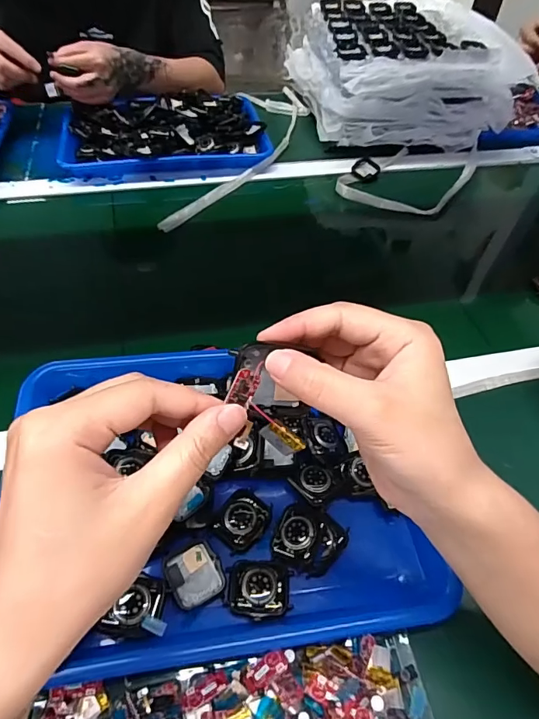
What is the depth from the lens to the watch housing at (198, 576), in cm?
32.4
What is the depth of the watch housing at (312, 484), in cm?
36.5
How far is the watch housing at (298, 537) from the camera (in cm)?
34.2
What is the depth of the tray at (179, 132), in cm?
73.3
